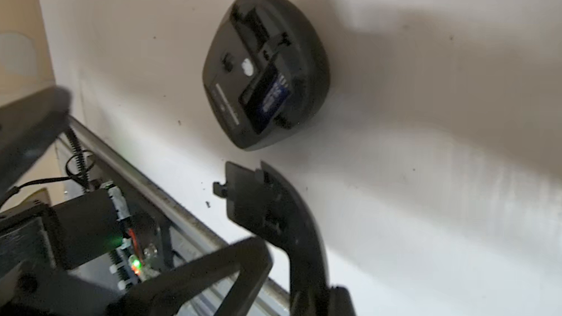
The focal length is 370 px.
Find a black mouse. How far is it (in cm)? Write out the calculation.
Pixel: (264, 71)
Endpoints: (231, 5), (294, 131)
Span in pixels = sqrt((294 - 231)^2 + (131 - 5)^2) = 141 px
Actual span ≈ 5.9 cm
Depth = focal length * actual span / span in pixels = 370 * 5.9 / 141 = 15.5 cm
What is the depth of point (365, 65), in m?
0.150
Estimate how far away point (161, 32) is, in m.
0.257
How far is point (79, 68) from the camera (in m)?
0.431
